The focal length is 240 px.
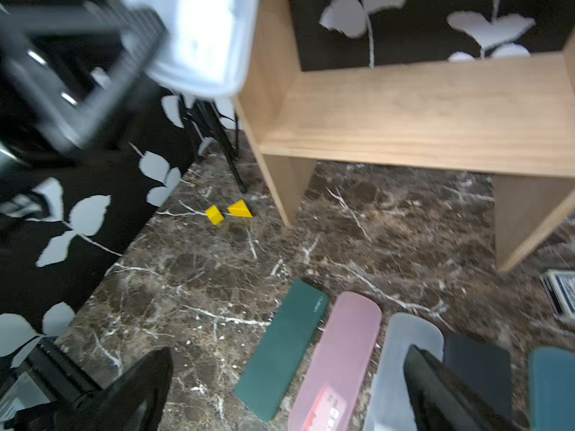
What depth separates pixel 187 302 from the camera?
0.502 m

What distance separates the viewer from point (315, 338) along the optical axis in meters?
0.403

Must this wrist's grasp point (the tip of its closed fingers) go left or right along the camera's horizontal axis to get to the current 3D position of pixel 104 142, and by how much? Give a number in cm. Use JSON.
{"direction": "left", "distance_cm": 10.1}

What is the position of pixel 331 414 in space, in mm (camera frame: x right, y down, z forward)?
(61, 257, 328)

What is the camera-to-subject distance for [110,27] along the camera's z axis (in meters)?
0.129

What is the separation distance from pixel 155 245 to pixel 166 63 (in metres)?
0.563

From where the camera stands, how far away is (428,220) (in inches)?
18.65

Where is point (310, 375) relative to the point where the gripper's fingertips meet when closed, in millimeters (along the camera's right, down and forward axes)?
(35, 174, 269)

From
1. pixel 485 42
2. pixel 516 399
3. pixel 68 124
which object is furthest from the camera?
pixel 485 42

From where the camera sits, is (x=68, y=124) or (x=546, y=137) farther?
(x=546, y=137)

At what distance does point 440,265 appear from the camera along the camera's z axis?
16.58 inches

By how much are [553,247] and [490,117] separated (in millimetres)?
262

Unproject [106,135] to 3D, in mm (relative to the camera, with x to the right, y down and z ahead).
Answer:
(-100, -41, 133)

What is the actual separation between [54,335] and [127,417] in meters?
0.737

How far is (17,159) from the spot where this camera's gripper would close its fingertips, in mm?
145

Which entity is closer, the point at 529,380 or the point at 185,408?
the point at 529,380

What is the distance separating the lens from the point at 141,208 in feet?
2.284

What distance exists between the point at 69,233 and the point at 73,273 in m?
0.094

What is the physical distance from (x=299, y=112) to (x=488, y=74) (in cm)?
26.6

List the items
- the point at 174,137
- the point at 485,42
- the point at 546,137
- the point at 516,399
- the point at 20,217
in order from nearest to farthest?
the point at 20,217 → the point at 546,137 → the point at 516,399 → the point at 485,42 → the point at 174,137

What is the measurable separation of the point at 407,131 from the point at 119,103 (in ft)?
1.031

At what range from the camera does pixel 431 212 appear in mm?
481

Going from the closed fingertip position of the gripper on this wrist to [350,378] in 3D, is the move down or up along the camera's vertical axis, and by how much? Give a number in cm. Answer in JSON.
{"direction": "down", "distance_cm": 16.9}

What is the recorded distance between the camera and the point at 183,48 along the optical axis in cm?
15.1

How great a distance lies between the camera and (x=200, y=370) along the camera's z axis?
420 mm

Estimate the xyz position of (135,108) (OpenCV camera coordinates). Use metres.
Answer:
(-0.098, -0.064, 0.156)

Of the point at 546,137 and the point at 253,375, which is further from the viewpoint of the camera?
the point at 253,375
